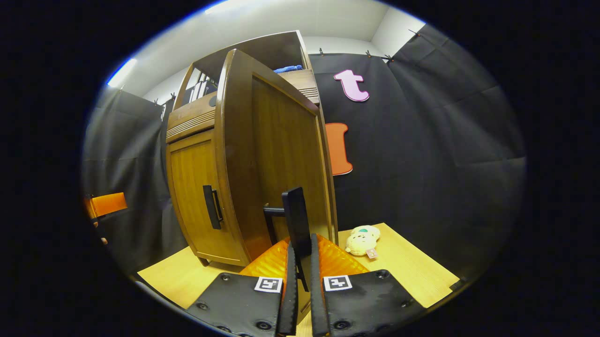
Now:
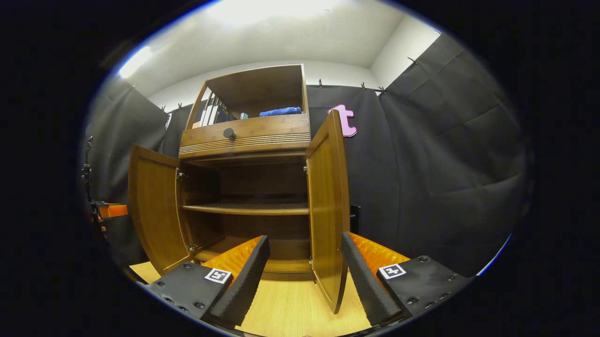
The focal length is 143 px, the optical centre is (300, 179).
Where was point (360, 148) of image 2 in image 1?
[374, 113]
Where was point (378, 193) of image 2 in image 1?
[403, 163]
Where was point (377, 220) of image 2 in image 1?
[402, 194]
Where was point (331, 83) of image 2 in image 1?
[333, 51]
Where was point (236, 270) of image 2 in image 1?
on the gripper
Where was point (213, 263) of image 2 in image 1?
on the gripper
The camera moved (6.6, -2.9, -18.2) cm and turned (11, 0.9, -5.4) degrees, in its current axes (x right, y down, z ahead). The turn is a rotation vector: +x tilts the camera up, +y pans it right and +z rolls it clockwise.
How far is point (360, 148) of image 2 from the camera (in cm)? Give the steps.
In image 1: (374, 113)
Lens distortion: too large to triangulate
Depth ≈ 89.5 cm
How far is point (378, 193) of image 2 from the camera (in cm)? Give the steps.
In image 1: (403, 163)
Lens distortion: too large to triangulate
Depth ≈ 85.5 cm
